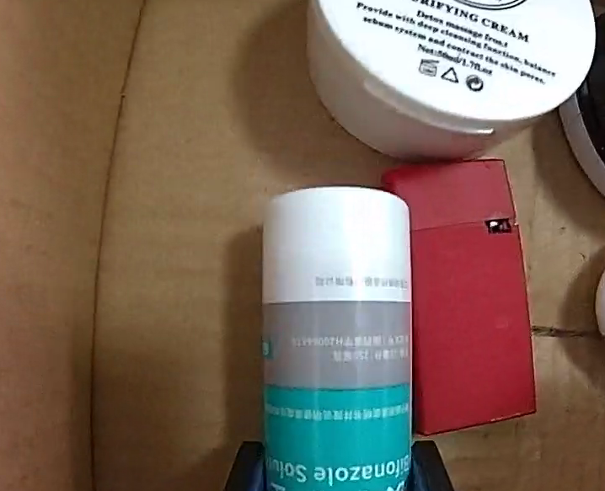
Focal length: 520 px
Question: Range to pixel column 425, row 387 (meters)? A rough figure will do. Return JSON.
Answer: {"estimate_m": 0.12}

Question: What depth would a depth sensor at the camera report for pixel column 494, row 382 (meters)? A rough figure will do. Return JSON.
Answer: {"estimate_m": 0.12}

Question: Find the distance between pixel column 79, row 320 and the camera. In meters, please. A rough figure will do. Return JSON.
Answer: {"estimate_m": 0.12}

